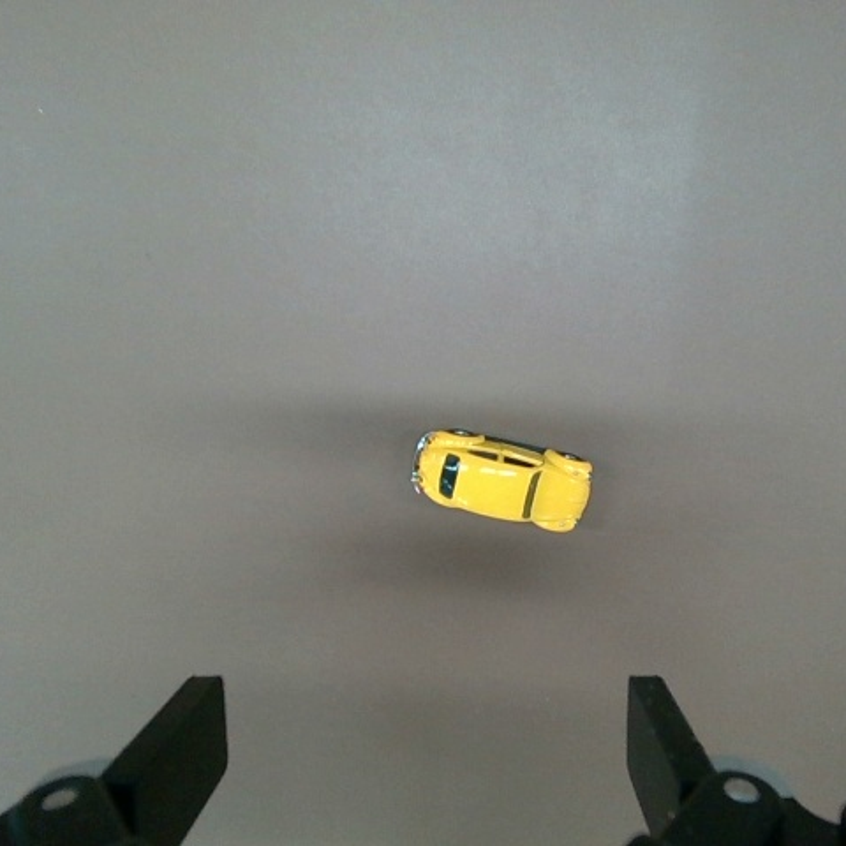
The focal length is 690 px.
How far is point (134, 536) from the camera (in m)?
0.449
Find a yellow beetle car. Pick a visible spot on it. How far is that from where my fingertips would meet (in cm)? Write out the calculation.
Where the fingertips would meet: at (429, 689), depth ≈ 16.4 cm
Yellow beetle car: at (501, 480), depth ≈ 39.7 cm
Ahead = object depth - fingertip depth = 39.7 - 16.4 = 23.3 cm
Right of the fingertips ≈ 2.7 cm
Down from the fingertips ≈ -3.3 cm
Total distance = √(ahead² + right² + down²) = √(23.3² + 2.7² + (-3.3)²) = 23.7 cm
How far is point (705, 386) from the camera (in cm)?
41.8
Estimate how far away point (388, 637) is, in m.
0.457
